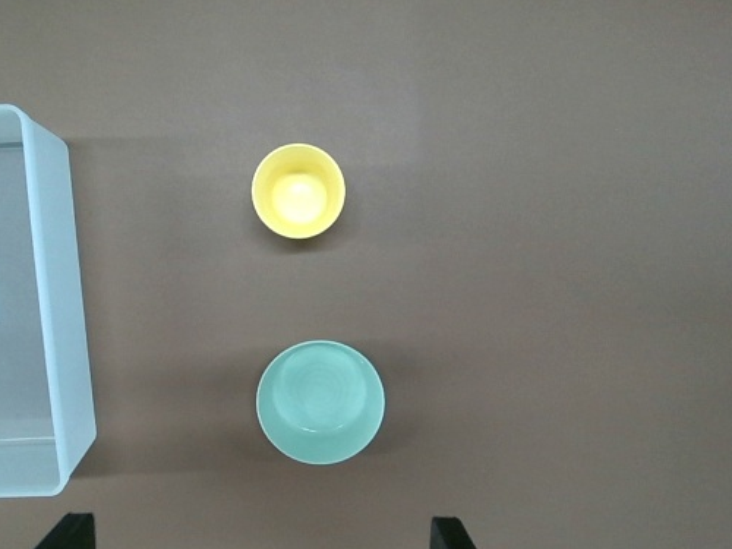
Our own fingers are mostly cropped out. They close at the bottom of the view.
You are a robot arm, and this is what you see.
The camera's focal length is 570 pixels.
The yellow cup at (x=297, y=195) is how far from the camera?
54.1 centimeters

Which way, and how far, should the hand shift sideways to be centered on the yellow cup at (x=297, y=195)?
right: 0.6 centimeters

